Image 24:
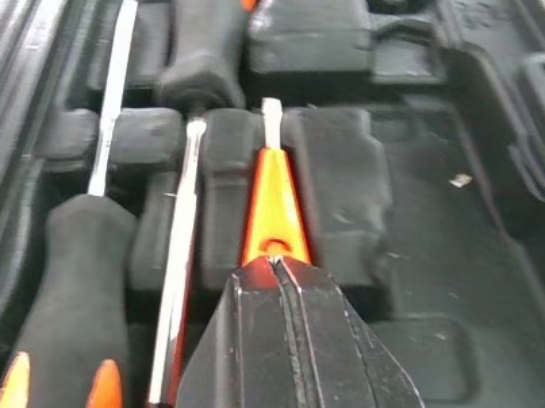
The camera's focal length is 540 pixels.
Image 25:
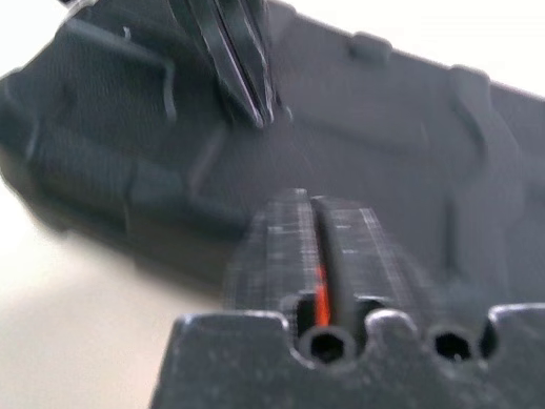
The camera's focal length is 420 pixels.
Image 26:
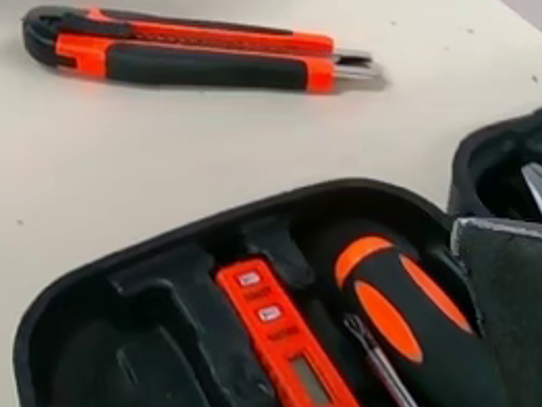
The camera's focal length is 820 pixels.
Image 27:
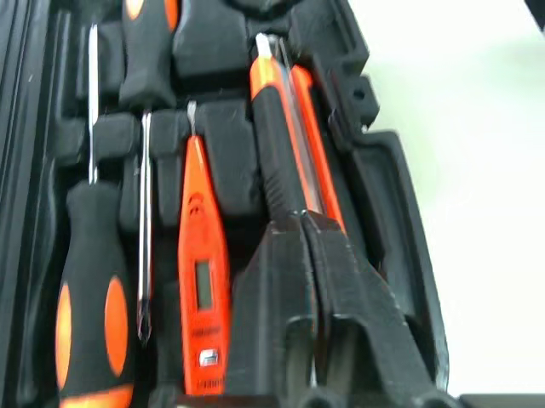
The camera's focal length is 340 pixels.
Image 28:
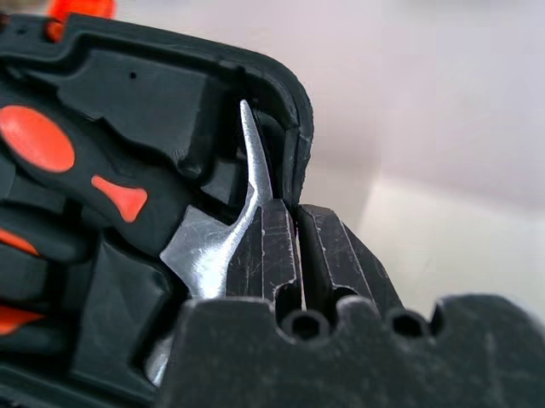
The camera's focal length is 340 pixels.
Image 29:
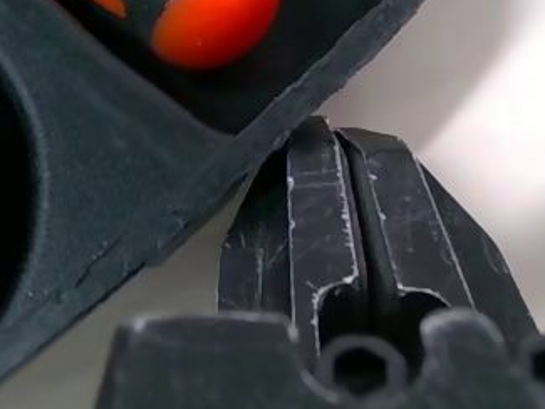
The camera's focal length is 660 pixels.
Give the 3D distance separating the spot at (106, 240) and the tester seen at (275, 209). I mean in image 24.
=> approx. 3.7 cm
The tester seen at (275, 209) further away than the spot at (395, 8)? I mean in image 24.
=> no
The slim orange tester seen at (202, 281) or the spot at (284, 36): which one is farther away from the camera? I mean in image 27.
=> the spot at (284, 36)
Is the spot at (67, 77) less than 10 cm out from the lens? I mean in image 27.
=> no
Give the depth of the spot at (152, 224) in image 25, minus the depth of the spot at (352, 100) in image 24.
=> -2.3 cm
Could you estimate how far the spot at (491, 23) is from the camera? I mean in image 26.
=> approx. 37.8 cm
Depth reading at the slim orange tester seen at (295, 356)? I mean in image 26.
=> approx. 23.3 cm
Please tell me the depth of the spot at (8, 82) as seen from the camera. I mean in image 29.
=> approx. 8.9 cm
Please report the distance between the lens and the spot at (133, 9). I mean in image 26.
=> approx. 39.0 cm
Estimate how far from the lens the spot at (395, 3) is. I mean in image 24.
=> approx. 17.8 cm
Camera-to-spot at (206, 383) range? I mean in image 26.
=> approx. 23.5 cm
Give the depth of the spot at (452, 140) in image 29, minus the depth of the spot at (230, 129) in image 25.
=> -4.1 cm
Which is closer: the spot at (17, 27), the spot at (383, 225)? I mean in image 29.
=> the spot at (383, 225)
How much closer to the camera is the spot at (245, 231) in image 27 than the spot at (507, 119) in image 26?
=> 19.7 cm
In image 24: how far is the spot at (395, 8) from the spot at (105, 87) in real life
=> approx. 9.5 cm
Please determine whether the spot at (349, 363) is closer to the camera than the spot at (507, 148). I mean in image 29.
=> yes
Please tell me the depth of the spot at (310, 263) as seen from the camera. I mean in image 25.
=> approx. 7.1 cm
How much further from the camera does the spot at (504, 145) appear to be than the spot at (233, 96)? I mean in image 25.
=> approx. 3.3 cm
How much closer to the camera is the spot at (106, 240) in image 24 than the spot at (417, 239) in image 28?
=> 3.9 cm
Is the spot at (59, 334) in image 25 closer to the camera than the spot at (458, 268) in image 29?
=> no
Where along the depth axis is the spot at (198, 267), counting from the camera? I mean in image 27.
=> approx. 11.7 cm
